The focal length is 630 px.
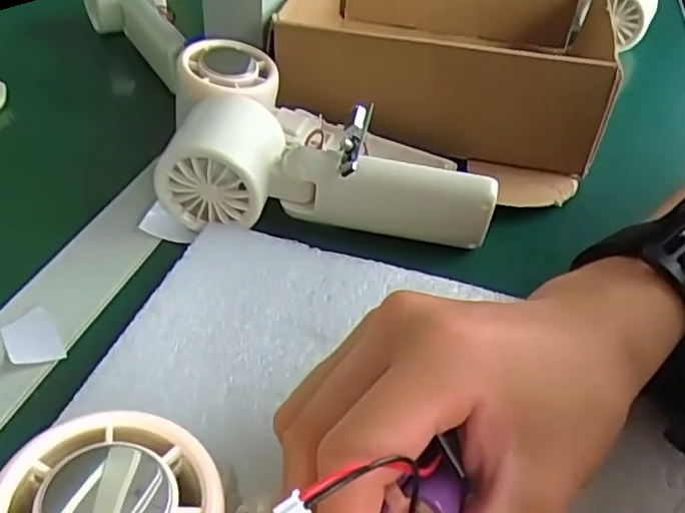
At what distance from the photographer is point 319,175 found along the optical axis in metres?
0.305

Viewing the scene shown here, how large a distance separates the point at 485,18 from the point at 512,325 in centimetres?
38.9

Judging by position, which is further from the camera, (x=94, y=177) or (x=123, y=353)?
(x=94, y=177)

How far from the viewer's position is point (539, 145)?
1.387 ft

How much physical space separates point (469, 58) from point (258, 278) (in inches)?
6.82

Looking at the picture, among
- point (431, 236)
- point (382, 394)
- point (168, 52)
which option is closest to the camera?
point (382, 394)

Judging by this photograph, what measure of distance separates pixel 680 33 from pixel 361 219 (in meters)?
0.523

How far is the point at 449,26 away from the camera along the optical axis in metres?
0.522

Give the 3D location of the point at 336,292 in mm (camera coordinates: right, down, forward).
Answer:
(-3, 16, 290)

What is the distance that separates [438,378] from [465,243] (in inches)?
7.04

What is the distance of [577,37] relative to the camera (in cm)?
53.6

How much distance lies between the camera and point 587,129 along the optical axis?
39.9 cm

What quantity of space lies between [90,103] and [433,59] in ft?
1.124

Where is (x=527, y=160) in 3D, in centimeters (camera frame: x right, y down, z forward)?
(12.7, -6.6, 43.6)

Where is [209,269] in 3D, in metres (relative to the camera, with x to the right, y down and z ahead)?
(-0.062, 0.006, 0.296)

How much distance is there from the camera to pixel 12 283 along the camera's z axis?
29.99 inches

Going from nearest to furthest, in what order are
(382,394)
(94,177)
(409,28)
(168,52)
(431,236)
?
(382,394), (431,236), (168,52), (409,28), (94,177)

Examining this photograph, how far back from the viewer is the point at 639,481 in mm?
231

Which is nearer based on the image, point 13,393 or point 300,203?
point 13,393

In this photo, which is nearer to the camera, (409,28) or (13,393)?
(13,393)

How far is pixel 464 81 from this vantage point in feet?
1.208

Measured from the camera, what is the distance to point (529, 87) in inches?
14.47

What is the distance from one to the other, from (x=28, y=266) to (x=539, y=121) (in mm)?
618
